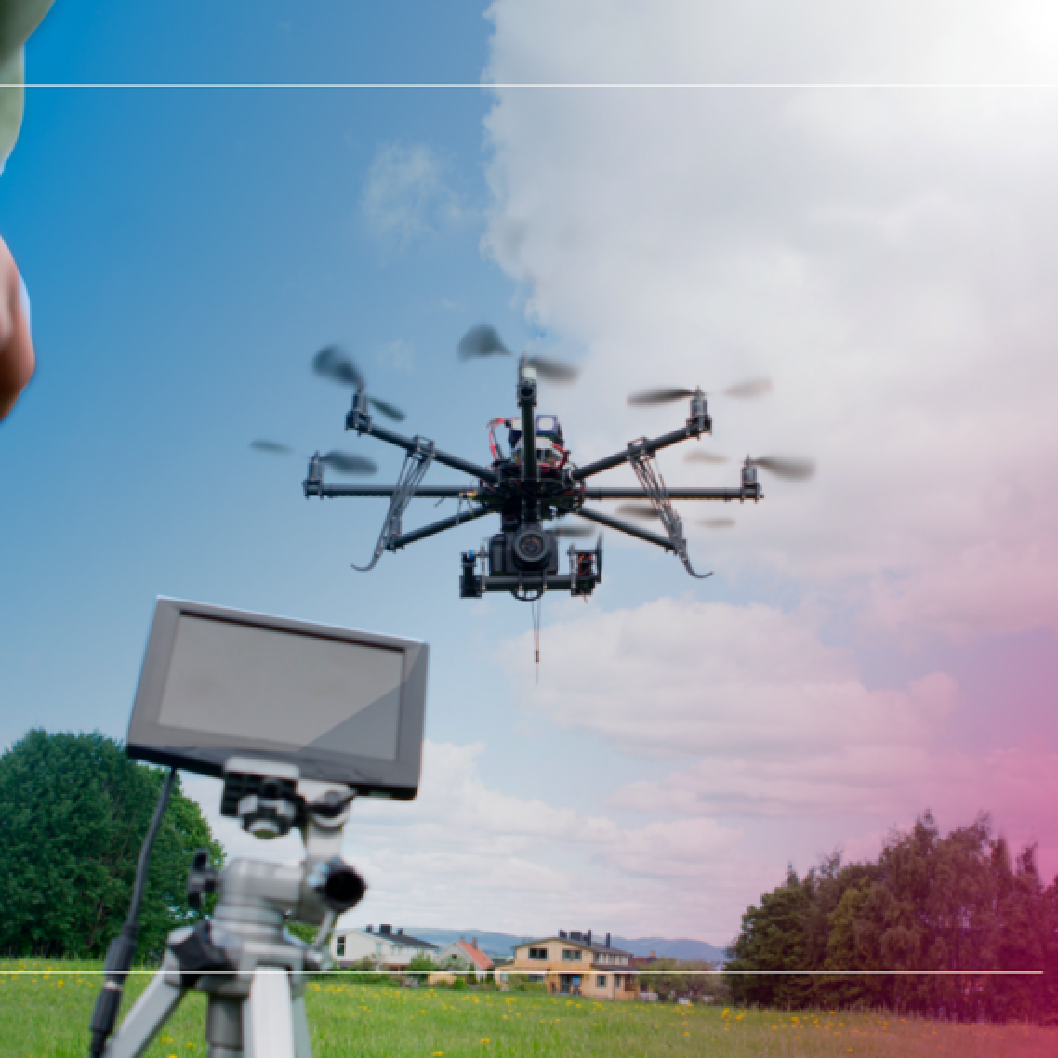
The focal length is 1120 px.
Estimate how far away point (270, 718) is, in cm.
70.9
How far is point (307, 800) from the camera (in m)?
0.700
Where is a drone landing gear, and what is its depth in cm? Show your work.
Pixel: (662, 502)
Edges: (633, 441), (700, 579)
Apparent span = √((700 − 633)² + (579 − 441)²) = 153 px
True span ≈ 33.2 cm
Depth = focal length × true span / apparent span = 1120 × 33.2 / 153 = 243.0 cm
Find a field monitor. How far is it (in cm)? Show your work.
Pixel: (279, 698)
Edges: (138, 677), (421, 720)
Apparent span = √((421 − 138)² + (720 − 677)²) = 286 px
True span ≈ 18.0 cm
Depth = focal length × true span / apparent span = 1120 × 18.0 / 286 = 70.5 cm
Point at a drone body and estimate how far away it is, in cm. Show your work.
Pixel: (532, 495)
Edges: (304, 495), (757, 499)
Apparent span = √((757 − 304)² + (499 − 495)²) = 453 px
True span ≈ 105.1 cm
Depth = focal length × true span / apparent span = 1120 × 105.1 / 453 = 259.8 cm
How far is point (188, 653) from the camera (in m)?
0.700
